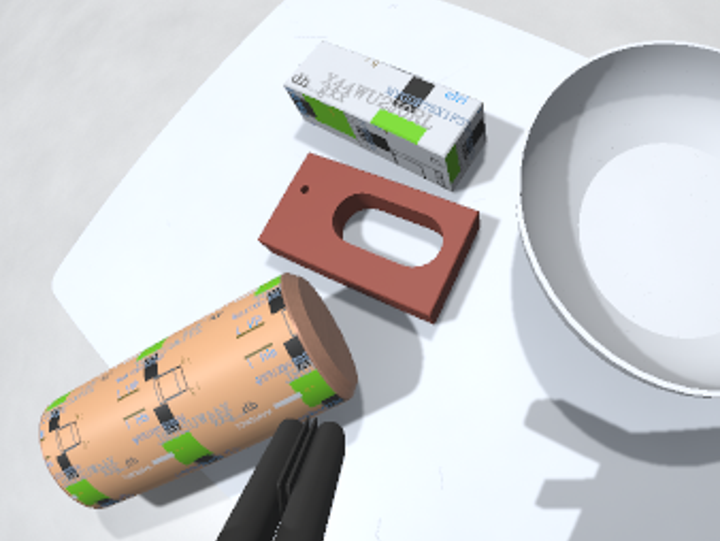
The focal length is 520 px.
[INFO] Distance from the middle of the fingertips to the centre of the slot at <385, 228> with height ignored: 86 mm
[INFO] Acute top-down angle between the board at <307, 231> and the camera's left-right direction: 28°
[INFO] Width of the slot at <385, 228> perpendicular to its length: 23 mm
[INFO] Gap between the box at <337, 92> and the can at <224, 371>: 69 mm
